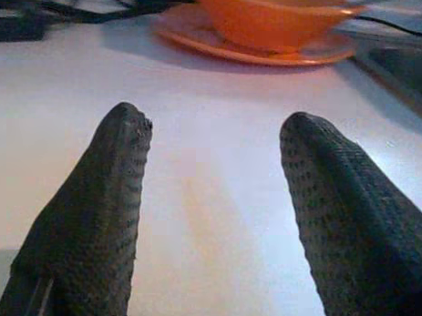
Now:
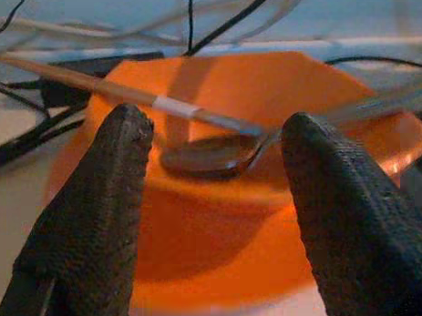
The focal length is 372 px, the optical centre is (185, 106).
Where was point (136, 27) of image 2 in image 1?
out of view
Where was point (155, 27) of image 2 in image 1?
out of view
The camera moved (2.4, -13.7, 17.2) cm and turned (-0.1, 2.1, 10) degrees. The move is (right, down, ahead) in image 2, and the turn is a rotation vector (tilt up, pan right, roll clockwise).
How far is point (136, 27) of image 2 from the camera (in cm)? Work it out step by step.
Match in image 1: out of view, so can't triangulate
Depth ≈ 41.1 cm
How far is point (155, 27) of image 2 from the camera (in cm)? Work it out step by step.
Match in image 1: out of view, so can't triangulate
Depth ≈ 41.2 cm
